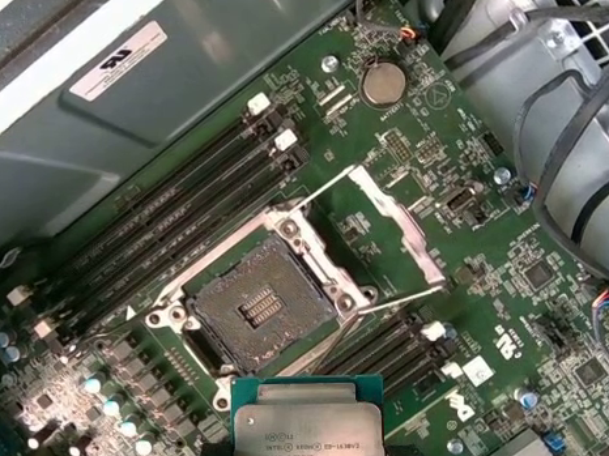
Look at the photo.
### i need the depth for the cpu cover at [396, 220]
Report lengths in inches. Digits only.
10.2

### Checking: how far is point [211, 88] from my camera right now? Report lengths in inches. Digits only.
9.0

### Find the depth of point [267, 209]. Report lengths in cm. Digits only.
25.6

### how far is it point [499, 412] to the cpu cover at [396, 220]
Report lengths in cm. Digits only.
11.5

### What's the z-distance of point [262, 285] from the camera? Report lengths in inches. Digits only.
10.1

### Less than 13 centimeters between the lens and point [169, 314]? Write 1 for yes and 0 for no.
0

